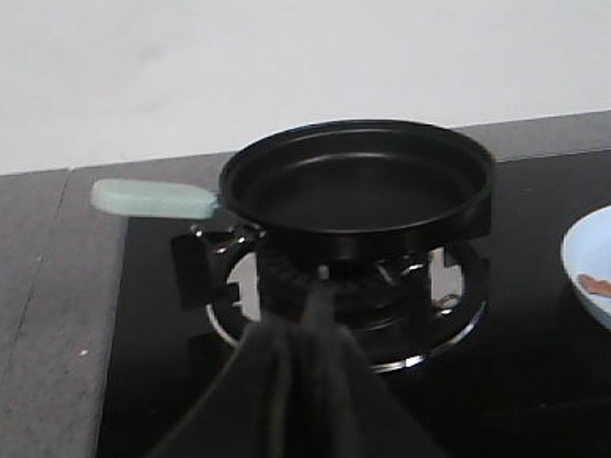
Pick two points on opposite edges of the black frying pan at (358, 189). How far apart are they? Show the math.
Physical size ~ 21.7 cm
Edges: (95, 191), (490, 191)
Size in pixels = 490 - 95 = 395 px
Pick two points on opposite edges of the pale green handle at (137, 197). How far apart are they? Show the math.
Physical size ~ 6.4 cm
Edges: (91, 196), (216, 201)
Size in pixels = sqrt((216 - 91)**2 + (201 - 196)**2) = 125 px
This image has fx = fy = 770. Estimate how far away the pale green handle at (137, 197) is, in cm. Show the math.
Distance = focal length * physical size / size in pixels = 770 * 6.4 / 125 = 39.4 cm
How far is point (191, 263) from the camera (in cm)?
45.3
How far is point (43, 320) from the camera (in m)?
0.500
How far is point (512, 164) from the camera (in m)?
0.673
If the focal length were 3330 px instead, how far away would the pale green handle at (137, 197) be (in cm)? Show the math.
Distance = focal length * physical size / size in pixels = 3330 * 6.4 / 125 = 170.5 cm
